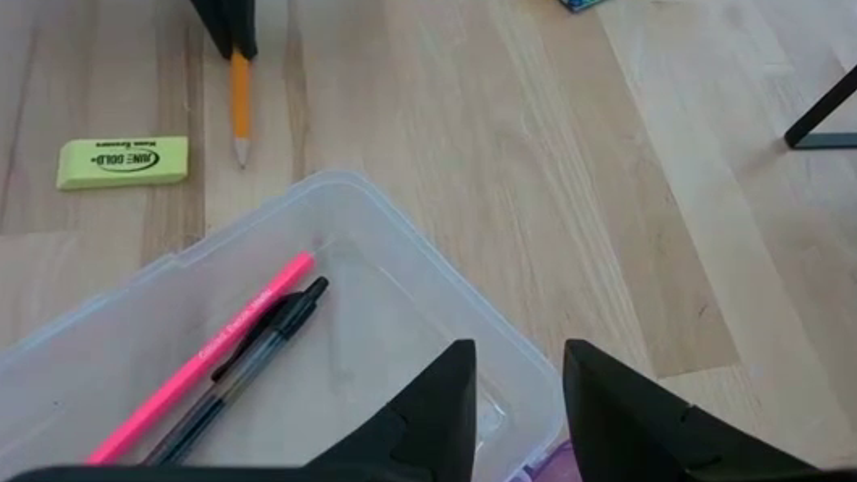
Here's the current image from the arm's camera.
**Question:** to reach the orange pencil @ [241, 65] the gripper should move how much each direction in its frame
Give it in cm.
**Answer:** Left by 12.0 cm, then up by 5.9 cm, then forward by 17.3 cm.

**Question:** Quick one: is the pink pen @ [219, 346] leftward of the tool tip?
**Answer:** Yep.

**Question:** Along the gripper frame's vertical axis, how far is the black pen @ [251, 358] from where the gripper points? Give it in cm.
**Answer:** Down by 4.3 cm.

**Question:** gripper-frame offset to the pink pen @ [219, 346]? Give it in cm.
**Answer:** Left by 10.3 cm, then down by 3.9 cm, then forward by 7.6 cm.

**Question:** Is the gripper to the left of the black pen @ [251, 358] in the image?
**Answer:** Nope.

